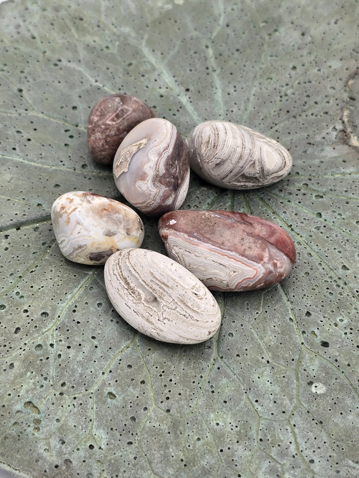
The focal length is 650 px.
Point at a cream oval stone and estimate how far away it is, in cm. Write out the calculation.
Position in the image: (161, 297)
Edges: (106, 262), (214, 332)
Apparent size = sqrt((214 - 106)**2 + (332 - 262)**2) = 129 px
Physical size ~ 3.3 cm
Distance from the camera = focal length * physical size / apparent size = 650 * 3.3 / 129 = 16.6 cm
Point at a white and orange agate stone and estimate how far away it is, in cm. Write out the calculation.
Position in the image: (94, 227)
Edges: (51, 218), (143, 235)
Apparent size = sqrt((143 - 51)**2 + (235 - 218)**2) = 94 px
Physical size ~ 2.6 cm
Distance from the camera = focal length * physical size / apparent size = 650 * 2.6 / 94 = 18.0 cm
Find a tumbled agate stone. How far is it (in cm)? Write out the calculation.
Position in the image: (228, 248)
Edges: (159, 231), (292, 264)
Apparent size = sqrt((292 - 159)**2 + (264 - 231)**2) = 137 px
Physical size ~ 3.7 cm
Distance from the camera = focal length * physical size / apparent size = 650 * 3.7 / 137 = 17.6 cm
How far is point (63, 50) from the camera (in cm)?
22.7
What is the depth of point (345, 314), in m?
0.182
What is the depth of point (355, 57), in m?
0.231
